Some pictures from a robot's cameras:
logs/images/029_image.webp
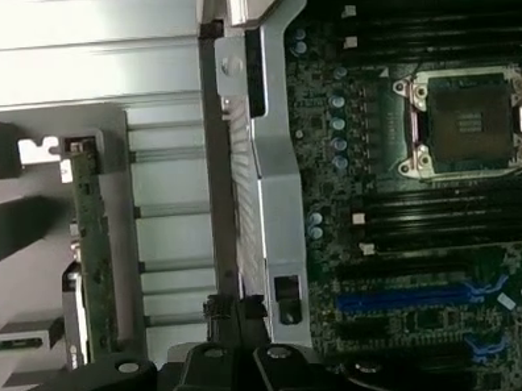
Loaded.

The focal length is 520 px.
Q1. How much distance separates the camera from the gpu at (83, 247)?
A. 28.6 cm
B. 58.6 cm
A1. A.

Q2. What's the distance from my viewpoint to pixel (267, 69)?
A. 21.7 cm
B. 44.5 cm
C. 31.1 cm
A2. A.

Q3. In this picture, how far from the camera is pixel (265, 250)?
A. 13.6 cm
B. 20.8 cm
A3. B.

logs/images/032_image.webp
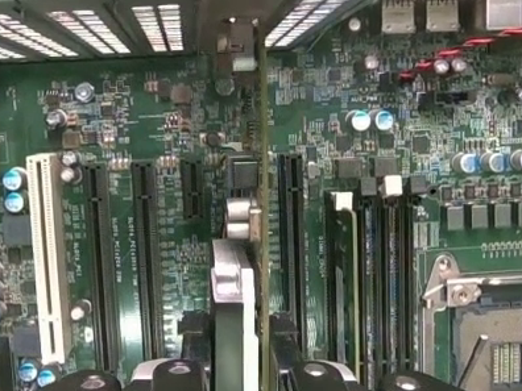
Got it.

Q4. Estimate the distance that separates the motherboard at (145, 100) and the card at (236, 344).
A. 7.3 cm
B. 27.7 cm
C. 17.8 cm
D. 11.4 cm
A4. D.

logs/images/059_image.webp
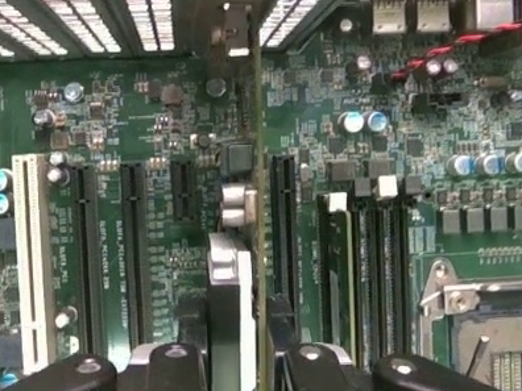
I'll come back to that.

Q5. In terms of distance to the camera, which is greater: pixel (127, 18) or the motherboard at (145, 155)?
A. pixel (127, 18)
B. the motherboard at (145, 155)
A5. B.

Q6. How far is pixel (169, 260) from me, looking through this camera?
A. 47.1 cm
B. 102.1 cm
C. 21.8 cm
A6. C.

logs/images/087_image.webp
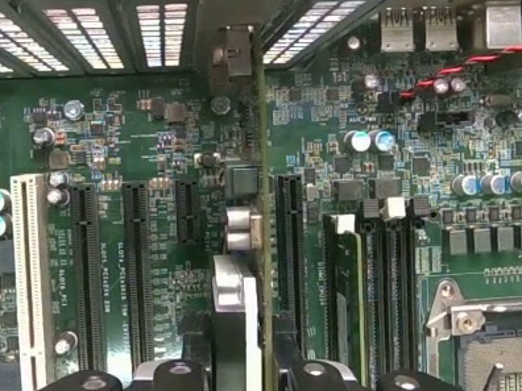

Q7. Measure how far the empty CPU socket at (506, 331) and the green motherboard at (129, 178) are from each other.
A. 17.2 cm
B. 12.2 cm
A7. A.

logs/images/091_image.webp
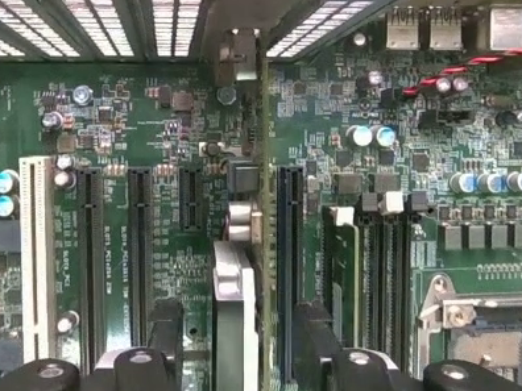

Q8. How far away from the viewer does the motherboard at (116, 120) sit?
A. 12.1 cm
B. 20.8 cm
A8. B.

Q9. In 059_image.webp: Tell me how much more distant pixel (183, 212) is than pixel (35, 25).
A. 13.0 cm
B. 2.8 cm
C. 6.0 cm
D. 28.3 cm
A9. C.

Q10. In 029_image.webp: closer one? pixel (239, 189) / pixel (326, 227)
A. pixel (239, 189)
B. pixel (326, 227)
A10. A.

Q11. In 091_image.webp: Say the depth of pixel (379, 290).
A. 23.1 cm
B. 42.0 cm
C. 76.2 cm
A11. A.

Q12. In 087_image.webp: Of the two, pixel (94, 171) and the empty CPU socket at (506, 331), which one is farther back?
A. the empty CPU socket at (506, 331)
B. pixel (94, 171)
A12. A.

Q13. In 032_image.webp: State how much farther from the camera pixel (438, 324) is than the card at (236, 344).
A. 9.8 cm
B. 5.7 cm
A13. A.

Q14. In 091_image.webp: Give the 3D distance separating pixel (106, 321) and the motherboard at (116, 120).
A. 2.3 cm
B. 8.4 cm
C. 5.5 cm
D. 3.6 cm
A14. B.

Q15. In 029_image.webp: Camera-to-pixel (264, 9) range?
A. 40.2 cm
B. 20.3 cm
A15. B.

